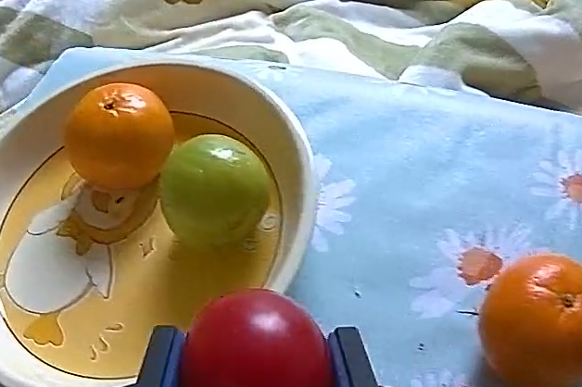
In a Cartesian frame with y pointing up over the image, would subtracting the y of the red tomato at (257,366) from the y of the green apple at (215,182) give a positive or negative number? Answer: positive
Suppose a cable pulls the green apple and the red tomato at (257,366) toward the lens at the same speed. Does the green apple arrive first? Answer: no
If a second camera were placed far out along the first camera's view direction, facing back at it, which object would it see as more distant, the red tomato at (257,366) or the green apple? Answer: the red tomato
